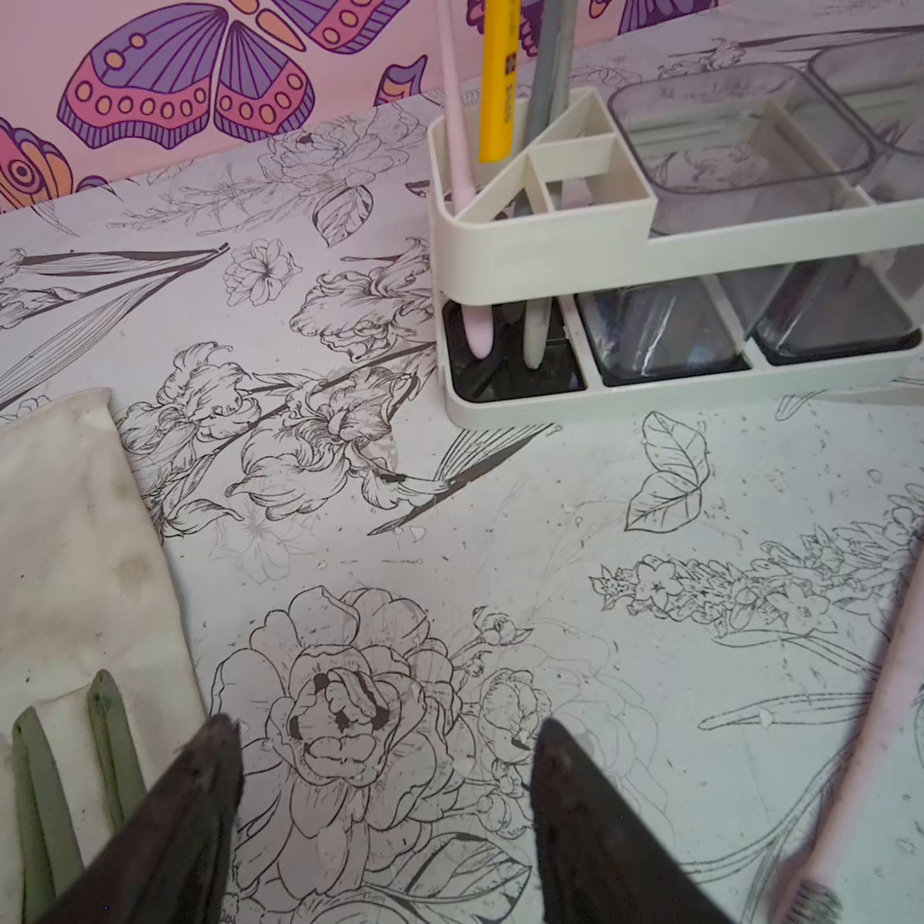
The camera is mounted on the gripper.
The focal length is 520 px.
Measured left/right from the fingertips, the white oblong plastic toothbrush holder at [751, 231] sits 127 mm right.
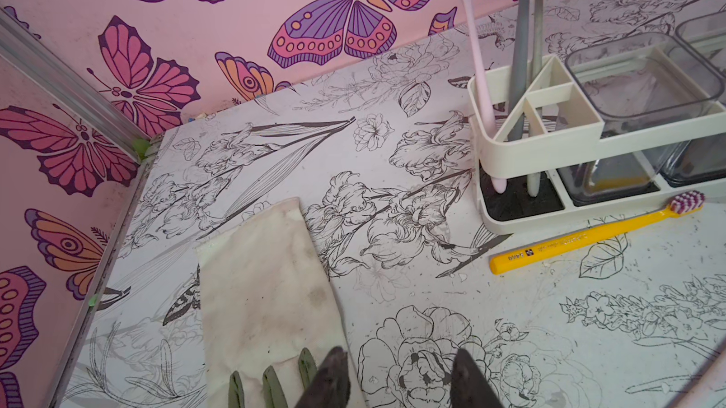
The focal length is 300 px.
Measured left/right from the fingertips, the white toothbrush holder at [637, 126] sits 158 mm right.
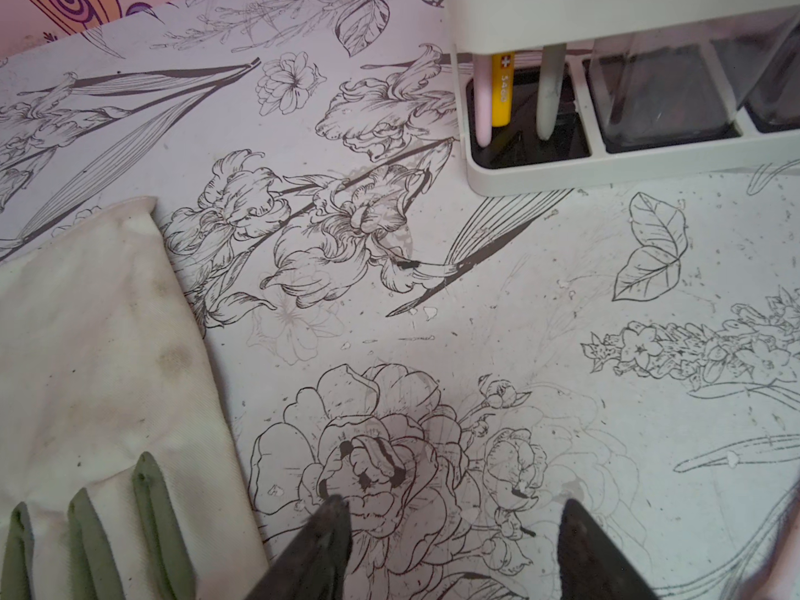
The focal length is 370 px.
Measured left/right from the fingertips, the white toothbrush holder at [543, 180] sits 51 mm right.
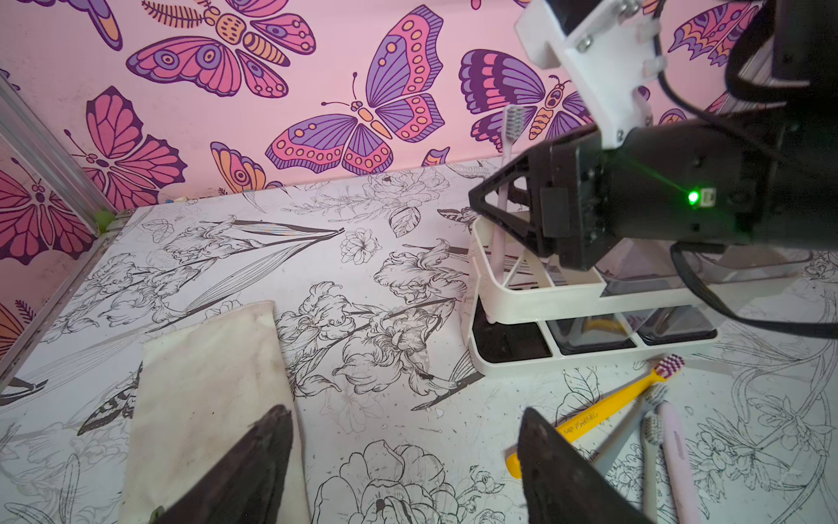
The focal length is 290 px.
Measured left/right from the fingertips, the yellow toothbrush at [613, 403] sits 174 mm right.
